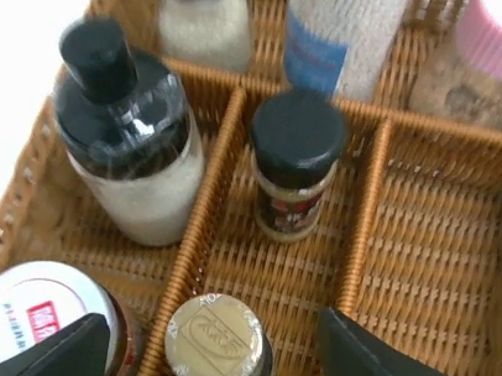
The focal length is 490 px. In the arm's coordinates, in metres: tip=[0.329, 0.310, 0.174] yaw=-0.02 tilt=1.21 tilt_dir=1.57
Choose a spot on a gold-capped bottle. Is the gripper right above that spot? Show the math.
Gold-capped bottle: pixel (218, 344)
Going straight down, the gripper lands at: (219, 337)
Gap right in the image ≈ 0.000 m
Gap up in the image ≈ -0.002 m
Image right, in the arm's axes = (cos(yaw), sin(yaw)) = (cos(-0.02), sin(-0.02)) = (1.000, -0.020)
Image up, in the arm's axes = (-sin(yaw), cos(yaw)) = (0.020, 1.000)
Move = gap right · image right + gap up · image up = 0.000 · (1.000, -0.020) + (-0.002) · (0.020, 1.000) = (0.000, -0.002) m
Target = tip + move = (0.329, 0.310) + (0.000, -0.002) = (0.329, 0.308) m
Distance to move = √(0.000² + (-0.002)²) = 0.002 m
Lined up (within 0.02 m)? 0.002 < 0.02, so yes
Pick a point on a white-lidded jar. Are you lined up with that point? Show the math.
White-lidded jar: pixel (35, 318)
Going straight down, the gripper lands at: (219, 337)
Gap right in the image ≈ -0.076 m
Gap up in the image ≈ 0.013 m
Image right, in the arm's axes = (cos(yaw), sin(yaw)) = (cos(-0.02), sin(-0.02)) = (1.000, -0.020)
Image up, in the arm's axes = (-sin(yaw), cos(yaw)) = (0.020, 1.000)
Move = gap right · image right + gap up · image up = -0.076 · (1.000, -0.020) + 0.013 · (0.020, 1.000) = (-0.076, 0.015) m
Target = tip + move = (0.329, 0.310) + (-0.076, 0.015) = (0.253, 0.325) m
Distance to move = √((-0.076)² + 0.015²) = 0.077 m
Lined up (within 0.02 m)? 0.077 ≥ 0.02, so no
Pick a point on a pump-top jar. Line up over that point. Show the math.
Pump-top jar: pixel (135, 119)
Going straight down, the gripper lands at: (219, 337)
Gap right in the image ≈ -0.034 m
Gap up in the image ≈ 0.089 m
Image right, in the arm's axes = (cos(yaw), sin(yaw)) = (cos(-0.02), sin(-0.02)) = (1.000, -0.020)
Image up, in the arm's axes = (-sin(yaw), cos(yaw)) = (0.020, 1.000)
Move = gap right · image right + gap up · image up = -0.034 · (1.000, -0.020) + 0.089 · (0.020, 1.000) = (-0.032, 0.090) m
Target = tip + move = (0.329, 0.310) + (-0.032, 0.090) = (0.297, 0.400) m
Distance to move = √((-0.032)² + 0.090²) = 0.096 m
Lined up already (within 0.02 m)? 0.096 ≥ 0.02, so no
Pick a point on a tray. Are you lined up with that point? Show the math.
Tray: pixel (449, 244)
Going straight down, the gripper lands at: (219, 337)
Gap right in the image ≈ 0.132 m
Gap up in the image ≈ 0.075 m
Image right, in the arm's axes = (cos(yaw), sin(yaw)) = (cos(-0.02), sin(-0.02)) = (1.000, -0.020)
Image up, in the arm's axes = (-sin(yaw), cos(yaw)) = (0.020, 1.000)
Move = gap right · image right + gap up · image up = 0.132 · (1.000, -0.020) + 0.075 · (0.020, 1.000) = (0.134, 0.072) m
Target = tip + move = (0.329, 0.310) + (0.134, 0.072) = (0.463, 0.382) m
Distance to move = √(0.134² + 0.072²) = 0.152 m
Lined up (within 0.02 m)? 0.152 ≥ 0.02, so no
